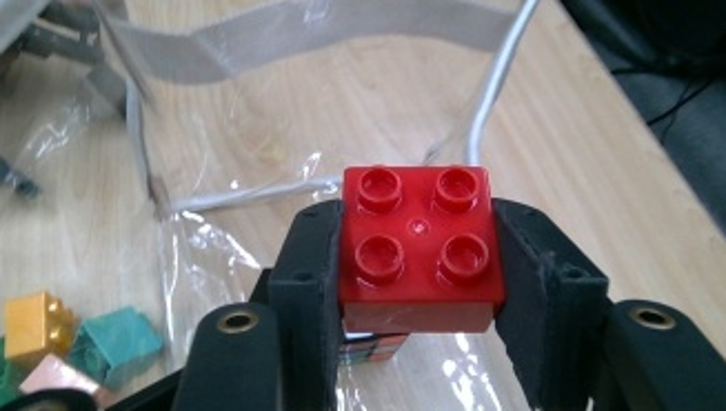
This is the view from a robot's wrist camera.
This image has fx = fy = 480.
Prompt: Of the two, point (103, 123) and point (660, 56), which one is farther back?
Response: Point (660, 56).

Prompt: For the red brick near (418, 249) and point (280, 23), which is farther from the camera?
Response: Point (280, 23).

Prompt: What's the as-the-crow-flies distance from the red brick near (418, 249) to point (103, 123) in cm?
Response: Approximately 33.6 centimeters.

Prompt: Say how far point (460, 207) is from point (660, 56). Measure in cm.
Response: Approximately 172.8 centimeters.

